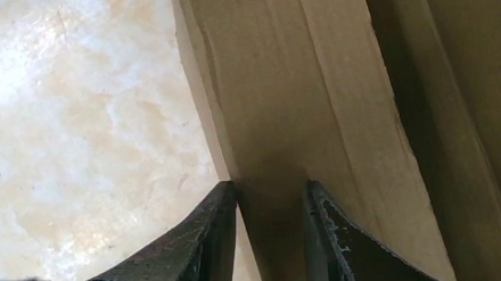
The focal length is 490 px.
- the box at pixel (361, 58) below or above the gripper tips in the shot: above
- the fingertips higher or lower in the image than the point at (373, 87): lower
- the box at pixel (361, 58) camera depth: 158 millimetres
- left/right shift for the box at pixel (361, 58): right 29 millimetres
